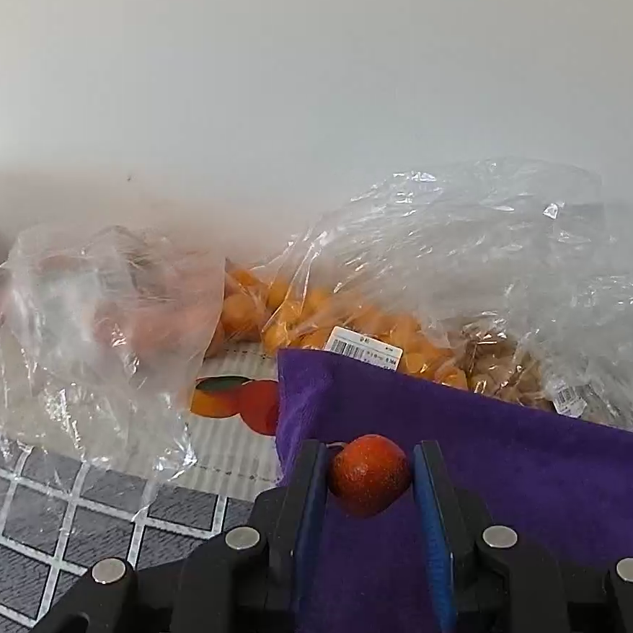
If this photo were flipped horizontally, which side would the purple towel near (601, 495) be on, left or right?
[A] right
[B] left
Answer:
[B]
To group a napkin with the purple towel near (601, 495), which side of the photo, right or left, should it be placed on?
[A] right
[B] left
Answer:
[A]
